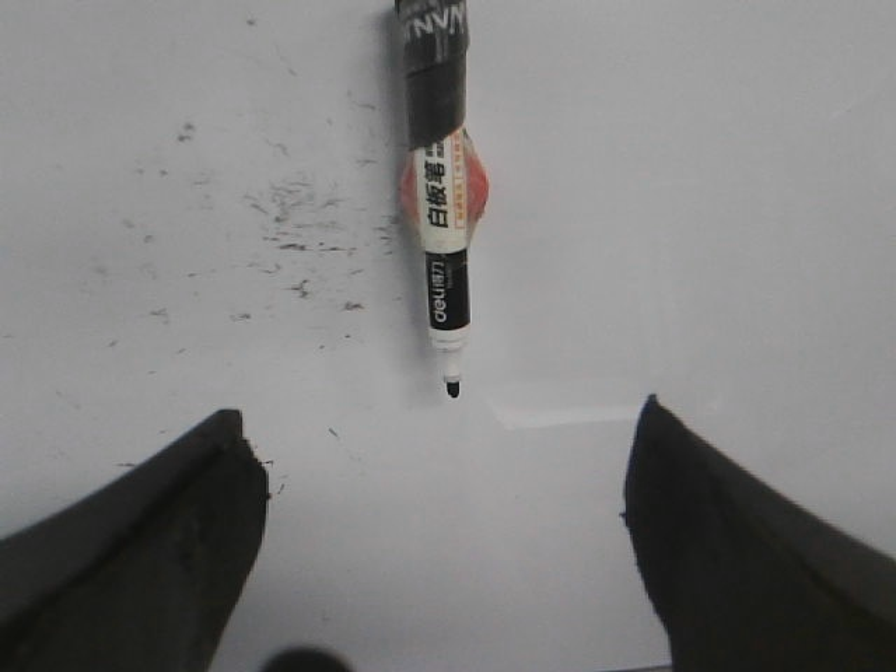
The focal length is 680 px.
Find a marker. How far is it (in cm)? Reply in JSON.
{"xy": [434, 24], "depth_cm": 19.7}
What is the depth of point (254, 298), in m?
0.25
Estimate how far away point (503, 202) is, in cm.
24.5
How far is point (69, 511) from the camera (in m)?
0.08
